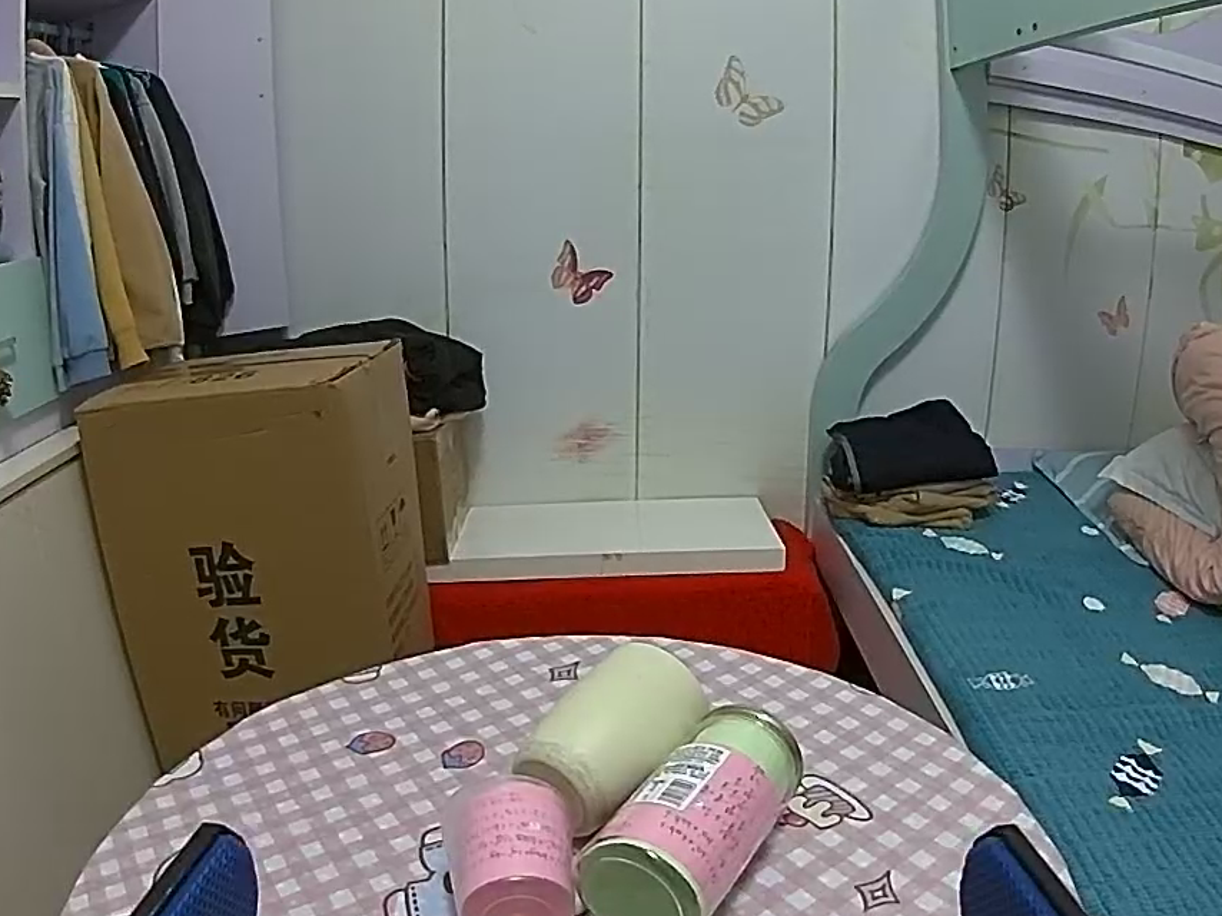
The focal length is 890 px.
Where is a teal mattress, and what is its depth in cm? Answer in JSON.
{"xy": [1202, 752], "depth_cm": 92.5}
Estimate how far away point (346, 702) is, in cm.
61.9
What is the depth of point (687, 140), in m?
1.59
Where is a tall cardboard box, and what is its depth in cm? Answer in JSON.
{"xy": [256, 493], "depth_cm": 113.9}
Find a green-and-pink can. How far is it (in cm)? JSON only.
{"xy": [677, 848], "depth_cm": 38.2}
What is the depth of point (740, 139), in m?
1.59
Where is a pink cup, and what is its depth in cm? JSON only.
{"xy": [502, 829], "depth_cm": 40.6}
